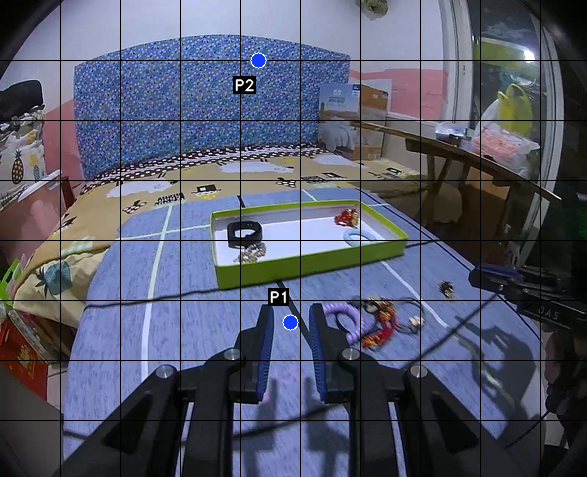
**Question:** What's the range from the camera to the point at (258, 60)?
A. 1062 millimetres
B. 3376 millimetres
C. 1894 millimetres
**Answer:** A

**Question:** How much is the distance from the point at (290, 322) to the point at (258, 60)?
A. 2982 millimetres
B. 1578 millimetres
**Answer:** B

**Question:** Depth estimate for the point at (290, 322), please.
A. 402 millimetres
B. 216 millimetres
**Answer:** B

